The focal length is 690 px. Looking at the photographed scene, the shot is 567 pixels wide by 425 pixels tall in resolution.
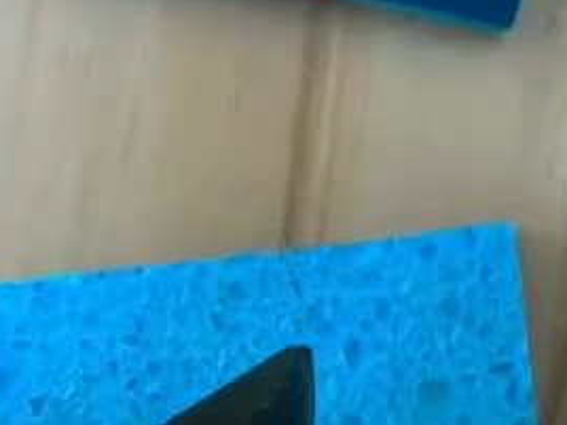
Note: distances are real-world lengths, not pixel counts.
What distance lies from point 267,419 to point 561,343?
0.232 ft

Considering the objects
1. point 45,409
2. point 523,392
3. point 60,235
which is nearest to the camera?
point 523,392

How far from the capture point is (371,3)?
0.136 meters

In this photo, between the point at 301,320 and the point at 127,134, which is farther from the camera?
the point at 127,134

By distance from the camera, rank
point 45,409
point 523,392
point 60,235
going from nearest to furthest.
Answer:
1. point 523,392
2. point 45,409
3. point 60,235

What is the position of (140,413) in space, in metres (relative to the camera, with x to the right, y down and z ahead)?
(-0.025, 0.036, 0.127)

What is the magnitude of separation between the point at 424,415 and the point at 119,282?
5.9cm

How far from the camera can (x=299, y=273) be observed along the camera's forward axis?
12.2cm

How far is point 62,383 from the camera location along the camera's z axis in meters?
0.131

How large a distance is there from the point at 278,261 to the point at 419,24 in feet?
0.177

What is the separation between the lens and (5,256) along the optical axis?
154 mm

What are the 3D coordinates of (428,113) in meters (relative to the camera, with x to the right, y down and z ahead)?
(0.029, -0.020, 0.134)

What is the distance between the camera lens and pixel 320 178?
13.8 centimetres

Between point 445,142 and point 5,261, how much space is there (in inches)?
3.66

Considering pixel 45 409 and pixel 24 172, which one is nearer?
pixel 45 409

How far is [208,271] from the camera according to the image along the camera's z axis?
12.6 centimetres

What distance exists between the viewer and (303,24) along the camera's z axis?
140 millimetres

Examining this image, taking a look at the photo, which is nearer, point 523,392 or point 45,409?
point 523,392

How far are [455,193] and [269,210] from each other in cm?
3.7

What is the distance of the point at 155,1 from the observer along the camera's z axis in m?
0.147

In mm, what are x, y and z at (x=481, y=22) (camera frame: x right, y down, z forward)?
(36, -35, 123)

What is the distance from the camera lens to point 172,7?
0.481ft
